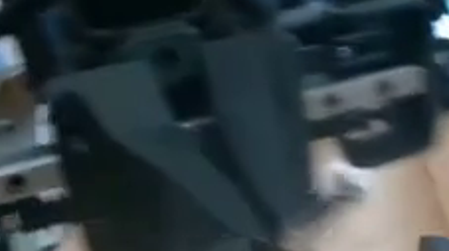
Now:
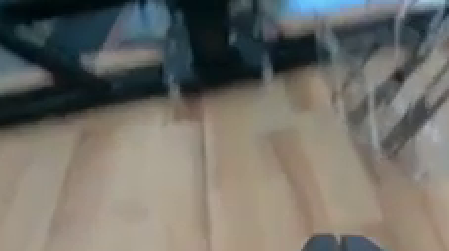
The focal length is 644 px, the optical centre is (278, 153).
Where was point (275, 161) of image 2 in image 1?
out of view
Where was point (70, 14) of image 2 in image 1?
hidden
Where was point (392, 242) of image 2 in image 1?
out of view
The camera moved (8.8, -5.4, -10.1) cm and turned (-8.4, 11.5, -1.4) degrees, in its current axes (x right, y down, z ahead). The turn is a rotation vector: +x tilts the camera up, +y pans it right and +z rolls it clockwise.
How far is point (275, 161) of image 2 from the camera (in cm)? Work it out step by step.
In image 1: out of view, so can't triangulate
Depth by eye ≈ 58.7 cm
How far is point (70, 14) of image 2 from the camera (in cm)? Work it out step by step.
In image 1: hidden, so can't triangulate
Depth by eye ≈ 102.0 cm
